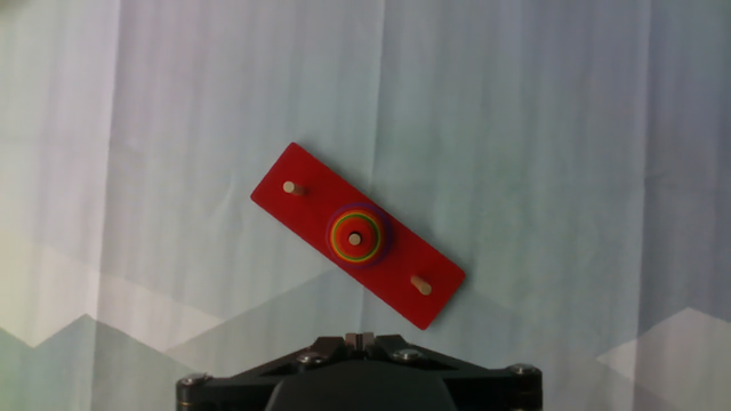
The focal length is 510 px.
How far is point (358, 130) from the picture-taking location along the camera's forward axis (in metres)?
0.427

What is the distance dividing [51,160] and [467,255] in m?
0.350

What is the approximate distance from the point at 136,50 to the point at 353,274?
25.7 centimetres

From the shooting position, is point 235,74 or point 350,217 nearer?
point 350,217

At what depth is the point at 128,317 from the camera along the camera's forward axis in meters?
0.424

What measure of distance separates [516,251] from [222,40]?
30.0 cm

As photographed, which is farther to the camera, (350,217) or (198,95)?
(198,95)

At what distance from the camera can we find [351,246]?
0.367 metres

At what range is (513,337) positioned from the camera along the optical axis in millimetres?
425

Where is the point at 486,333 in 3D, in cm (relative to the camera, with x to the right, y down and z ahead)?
(9.6, 10.9, 42.5)

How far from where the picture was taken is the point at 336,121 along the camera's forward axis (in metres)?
0.427

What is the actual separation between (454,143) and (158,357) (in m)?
0.299

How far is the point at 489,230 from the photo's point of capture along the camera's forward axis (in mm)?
426

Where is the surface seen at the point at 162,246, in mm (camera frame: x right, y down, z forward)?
(-169, 37, 425)

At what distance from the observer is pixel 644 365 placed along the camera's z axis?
425 millimetres

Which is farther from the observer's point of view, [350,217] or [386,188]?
[386,188]

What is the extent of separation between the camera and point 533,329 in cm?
42.5

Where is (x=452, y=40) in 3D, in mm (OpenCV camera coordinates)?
(70, -133, 429)

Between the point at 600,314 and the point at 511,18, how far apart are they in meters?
0.255

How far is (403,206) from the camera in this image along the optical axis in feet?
1.397

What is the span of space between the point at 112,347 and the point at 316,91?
0.268 m
